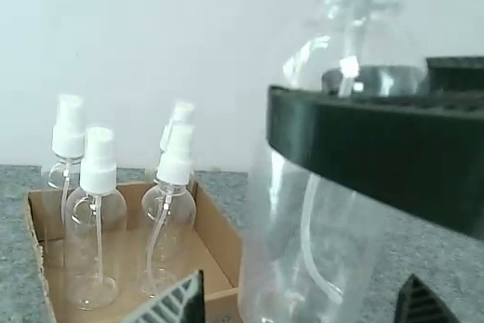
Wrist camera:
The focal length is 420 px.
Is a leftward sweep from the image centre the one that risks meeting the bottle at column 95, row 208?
Yes
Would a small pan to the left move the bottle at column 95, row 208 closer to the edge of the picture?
No
